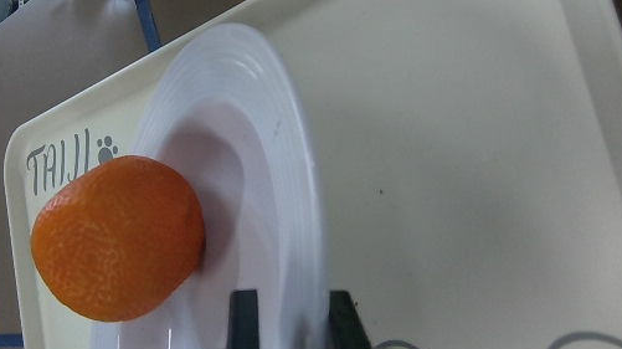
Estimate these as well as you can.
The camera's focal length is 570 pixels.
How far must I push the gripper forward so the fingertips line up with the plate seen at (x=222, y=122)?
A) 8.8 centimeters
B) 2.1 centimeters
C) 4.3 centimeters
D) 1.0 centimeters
A
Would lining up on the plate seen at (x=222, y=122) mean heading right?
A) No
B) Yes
A
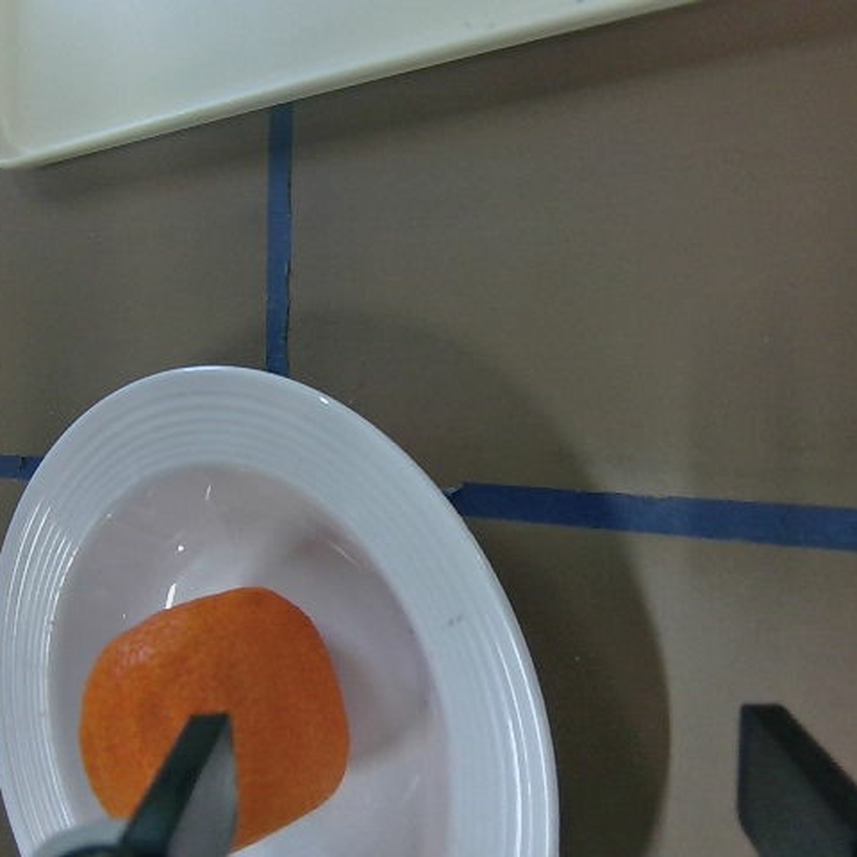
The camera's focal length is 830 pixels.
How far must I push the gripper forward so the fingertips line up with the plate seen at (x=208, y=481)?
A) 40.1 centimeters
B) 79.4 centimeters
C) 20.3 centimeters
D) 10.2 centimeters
D
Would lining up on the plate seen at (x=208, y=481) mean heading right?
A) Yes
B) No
B
